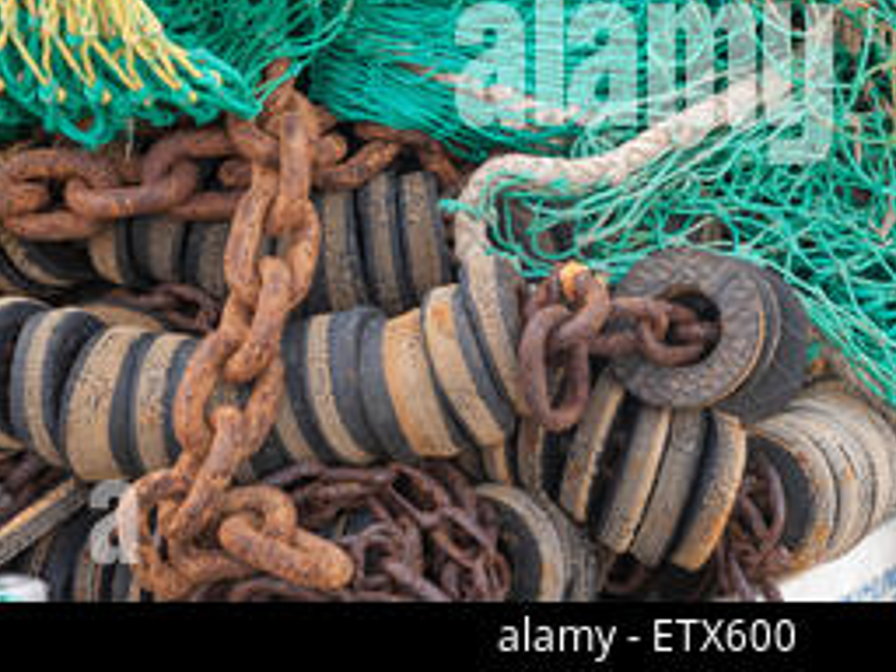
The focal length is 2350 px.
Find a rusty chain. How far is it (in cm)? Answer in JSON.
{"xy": [243, 386], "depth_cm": 159.0}
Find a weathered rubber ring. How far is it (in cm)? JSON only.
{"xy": [712, 491], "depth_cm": 162.6}
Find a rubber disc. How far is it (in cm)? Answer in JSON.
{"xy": [47, 376], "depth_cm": 160.1}
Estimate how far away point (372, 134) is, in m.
1.77
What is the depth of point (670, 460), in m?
1.63
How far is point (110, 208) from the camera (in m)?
1.67
